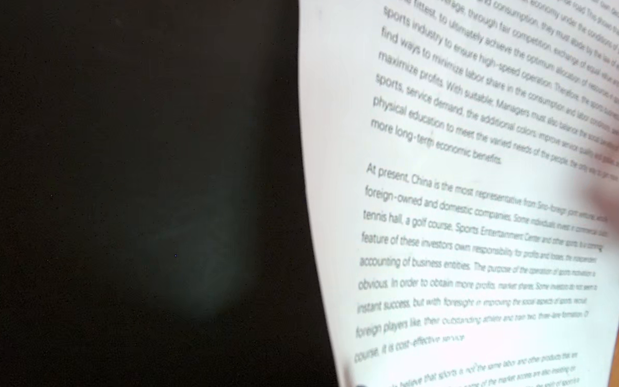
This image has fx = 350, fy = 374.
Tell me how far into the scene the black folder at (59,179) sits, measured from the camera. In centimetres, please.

6.2

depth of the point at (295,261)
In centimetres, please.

8.7

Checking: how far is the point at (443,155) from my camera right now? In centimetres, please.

11.3

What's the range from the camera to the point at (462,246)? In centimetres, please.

11.9

